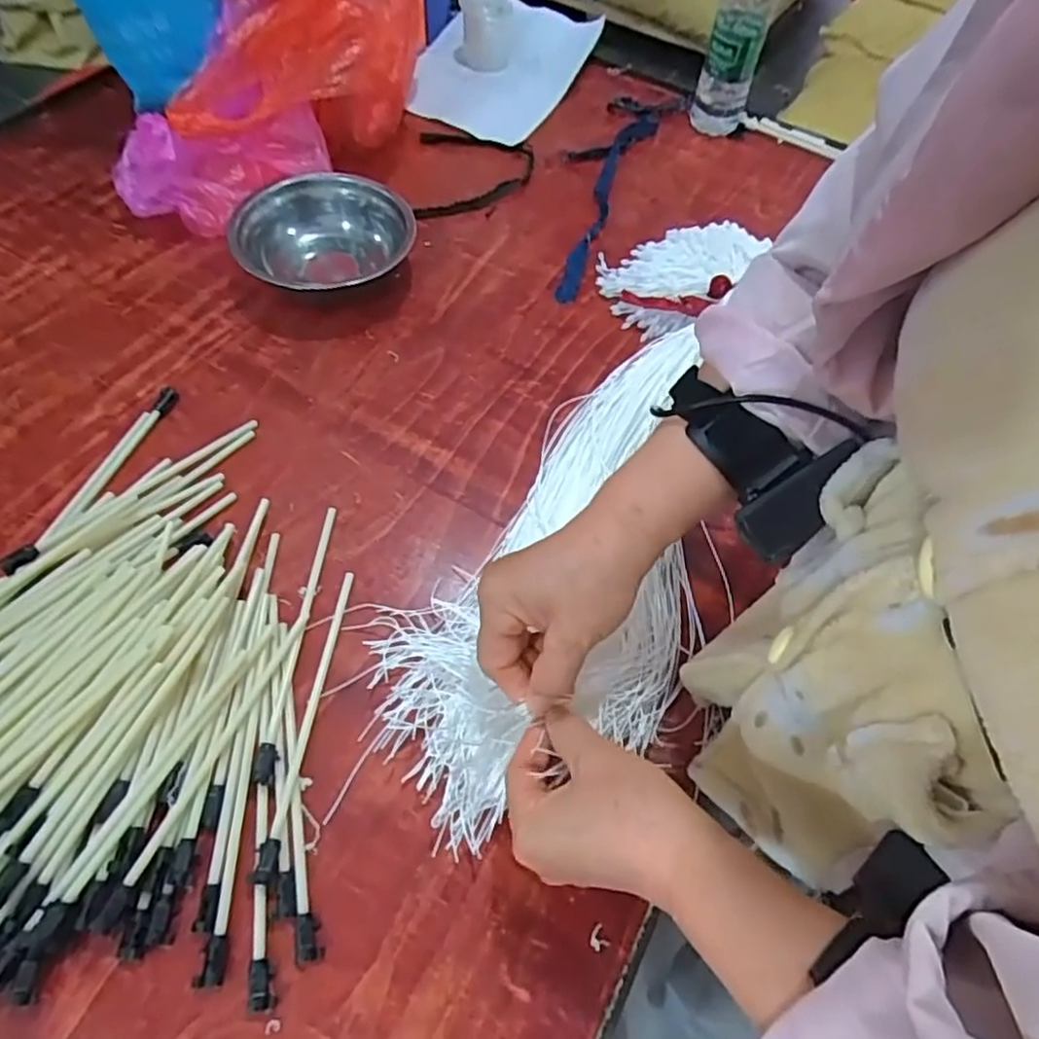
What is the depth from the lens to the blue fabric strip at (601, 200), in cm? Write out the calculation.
Edge pixels: (647, 108), (555, 298)
True size across the line of sight ≈ 23.1 cm
Size in the image = √((647 − 555)² + (298 − 108)²) = 211 px
Focal length ≈ 670 px
Depth = focal length × true size ÷ size in the image = 670 × 23.1 ÷ 211 = 73.4 cm
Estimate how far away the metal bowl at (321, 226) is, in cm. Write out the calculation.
Edge pixels: (226, 232), (416, 232)
True size across the line of sight ≈ 18.0 cm
Size in the image = 416 − 226 = 190 px
Depth = focal length × true size ÷ size in the image = 670 × 18.0 ÷ 190 = 63.5 cm
